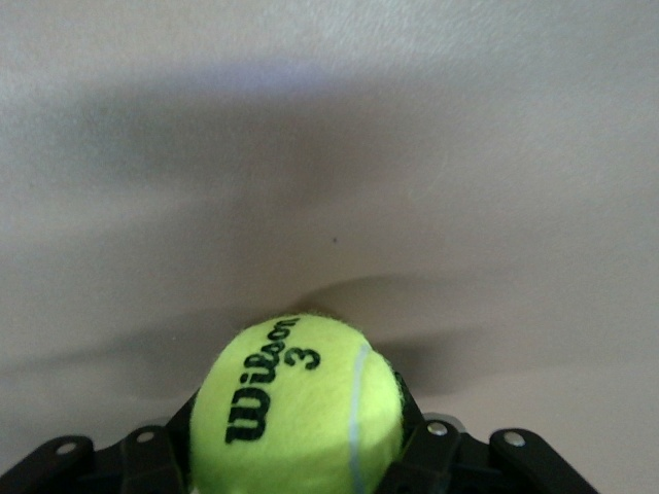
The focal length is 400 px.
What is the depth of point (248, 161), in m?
0.129
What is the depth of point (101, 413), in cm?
17.2
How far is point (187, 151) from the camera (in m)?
0.127
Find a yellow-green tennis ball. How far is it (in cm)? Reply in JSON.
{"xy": [296, 414], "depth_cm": 10.6}
